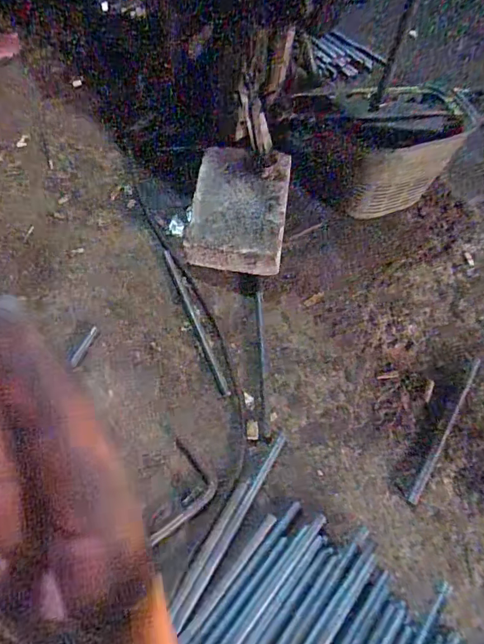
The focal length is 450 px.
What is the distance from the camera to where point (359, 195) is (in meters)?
1.009

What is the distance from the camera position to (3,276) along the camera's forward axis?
0.887 m

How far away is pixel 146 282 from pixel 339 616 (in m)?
0.650

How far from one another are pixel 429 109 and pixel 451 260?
0.327m

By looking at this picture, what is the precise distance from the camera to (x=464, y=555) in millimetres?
742

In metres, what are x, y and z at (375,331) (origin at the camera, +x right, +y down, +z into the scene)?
(0.269, 0.018, 0.936)

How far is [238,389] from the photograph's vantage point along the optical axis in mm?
825

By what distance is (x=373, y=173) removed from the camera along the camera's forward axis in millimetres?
977

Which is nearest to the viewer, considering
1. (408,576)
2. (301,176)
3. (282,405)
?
(408,576)

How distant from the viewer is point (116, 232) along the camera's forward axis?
982mm

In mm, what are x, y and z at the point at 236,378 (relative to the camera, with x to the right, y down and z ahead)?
(-12, 105, 837)

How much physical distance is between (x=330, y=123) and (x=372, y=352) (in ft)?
1.629

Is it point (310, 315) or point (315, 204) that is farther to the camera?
point (315, 204)

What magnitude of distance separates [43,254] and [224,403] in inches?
20.37

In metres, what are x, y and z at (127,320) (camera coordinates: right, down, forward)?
(-0.228, -0.005, 0.878)

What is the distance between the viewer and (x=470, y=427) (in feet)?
2.850

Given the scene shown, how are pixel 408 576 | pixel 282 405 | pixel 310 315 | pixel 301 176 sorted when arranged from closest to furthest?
pixel 408 576 → pixel 282 405 → pixel 310 315 → pixel 301 176

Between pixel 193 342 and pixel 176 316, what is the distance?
0.067 meters

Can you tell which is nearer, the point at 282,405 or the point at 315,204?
the point at 282,405

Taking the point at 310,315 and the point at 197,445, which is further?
the point at 310,315

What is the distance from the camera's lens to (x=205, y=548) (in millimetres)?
696

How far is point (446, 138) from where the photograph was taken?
2.979 feet

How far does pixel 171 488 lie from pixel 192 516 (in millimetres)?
55
